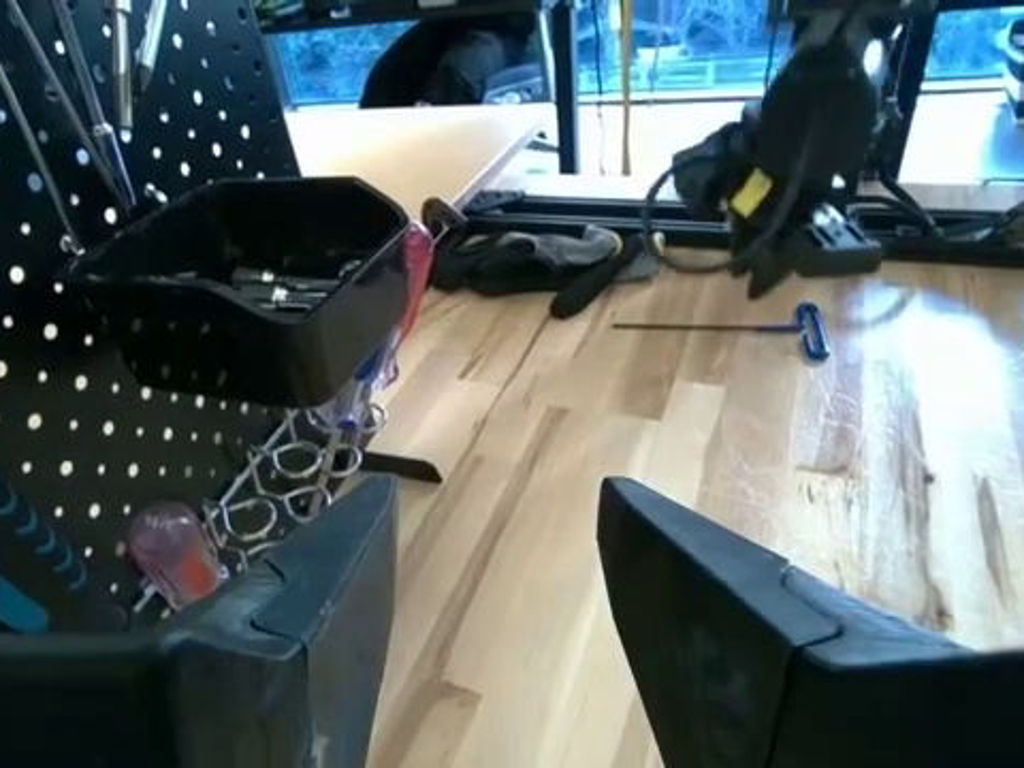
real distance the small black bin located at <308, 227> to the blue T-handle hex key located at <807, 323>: 46.7 cm
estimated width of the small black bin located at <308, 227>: 12.2 cm
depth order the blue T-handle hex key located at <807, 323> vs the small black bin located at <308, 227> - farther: the blue T-handle hex key
